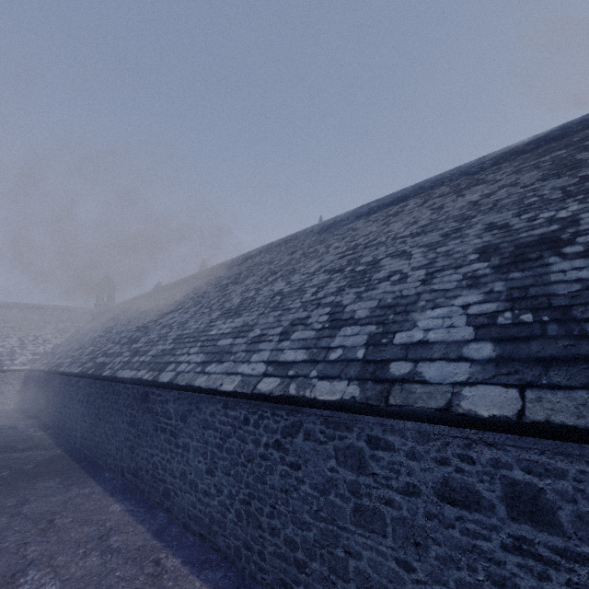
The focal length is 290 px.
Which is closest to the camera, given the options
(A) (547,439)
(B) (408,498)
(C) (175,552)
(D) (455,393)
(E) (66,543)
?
(A) (547,439)

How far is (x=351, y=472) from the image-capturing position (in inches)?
145

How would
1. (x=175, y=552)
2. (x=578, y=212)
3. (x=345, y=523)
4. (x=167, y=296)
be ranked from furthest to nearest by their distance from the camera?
(x=167, y=296), (x=175, y=552), (x=578, y=212), (x=345, y=523)

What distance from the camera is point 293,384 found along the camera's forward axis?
4441 millimetres

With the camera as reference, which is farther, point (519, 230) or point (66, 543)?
point (66, 543)

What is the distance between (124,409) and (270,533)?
21.8 feet

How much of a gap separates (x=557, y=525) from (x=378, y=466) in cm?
156

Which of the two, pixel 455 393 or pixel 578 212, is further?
pixel 578 212

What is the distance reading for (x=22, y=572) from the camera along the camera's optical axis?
195 inches

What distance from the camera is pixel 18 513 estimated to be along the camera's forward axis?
6859mm

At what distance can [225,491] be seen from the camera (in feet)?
17.3

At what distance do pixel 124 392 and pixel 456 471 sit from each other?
30.9 ft

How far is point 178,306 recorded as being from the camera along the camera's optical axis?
14281 mm

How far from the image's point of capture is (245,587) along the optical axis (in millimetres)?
4480

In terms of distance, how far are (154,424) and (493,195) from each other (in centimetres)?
963

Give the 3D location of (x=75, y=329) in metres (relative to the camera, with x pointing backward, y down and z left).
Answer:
(-29.20, 3.51, 21.77)

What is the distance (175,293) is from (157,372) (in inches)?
484

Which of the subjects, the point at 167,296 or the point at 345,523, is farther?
the point at 167,296

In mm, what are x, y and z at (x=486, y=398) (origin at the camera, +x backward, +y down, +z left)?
(-2764, 980, -1801)

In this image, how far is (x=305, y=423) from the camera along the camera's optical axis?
167 inches

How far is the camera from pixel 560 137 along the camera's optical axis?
7055 mm

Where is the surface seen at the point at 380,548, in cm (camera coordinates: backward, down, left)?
(-332, 286, -97)

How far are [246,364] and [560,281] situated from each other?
193 inches
